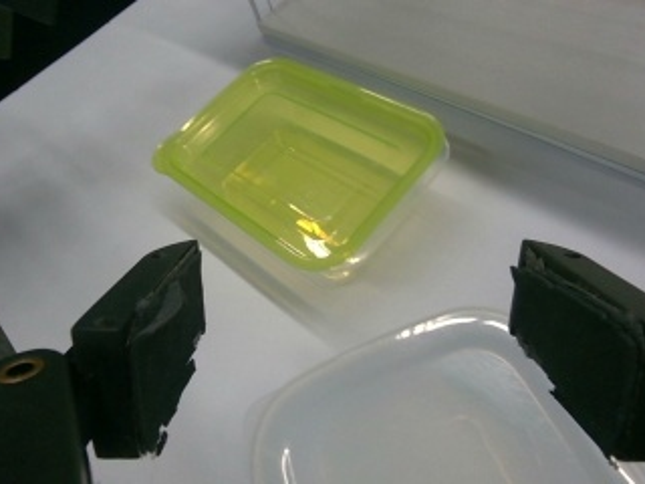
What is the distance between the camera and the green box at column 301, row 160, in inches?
12.0 inches
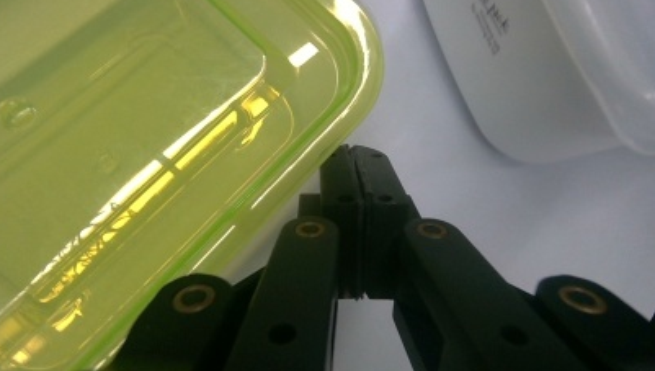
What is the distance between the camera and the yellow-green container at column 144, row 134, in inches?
5.0 inches
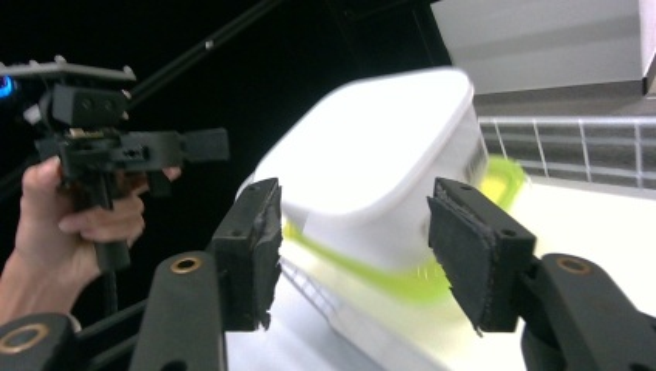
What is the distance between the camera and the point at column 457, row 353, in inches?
7.4 inches
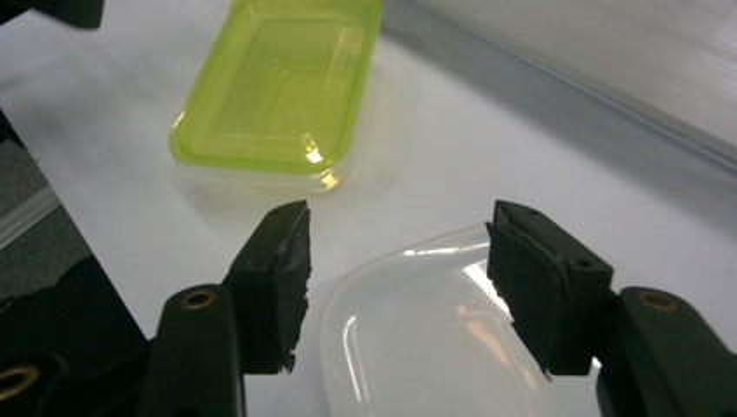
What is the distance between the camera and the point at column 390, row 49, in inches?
11.9 inches
